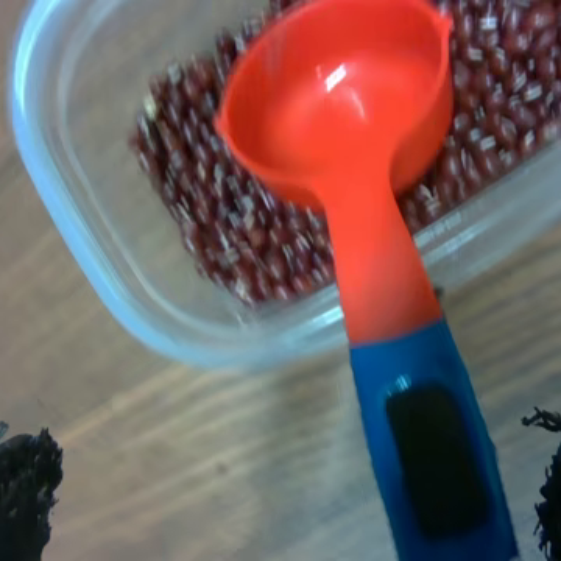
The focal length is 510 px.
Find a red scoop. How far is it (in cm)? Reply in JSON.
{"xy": [337, 106], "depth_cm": 15.6}
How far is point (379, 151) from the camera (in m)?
0.120
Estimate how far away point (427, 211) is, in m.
0.147
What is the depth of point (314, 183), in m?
0.123
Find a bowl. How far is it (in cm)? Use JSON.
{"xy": [95, 44], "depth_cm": 13.8}
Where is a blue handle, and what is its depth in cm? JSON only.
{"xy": [430, 446], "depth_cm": 9.0}
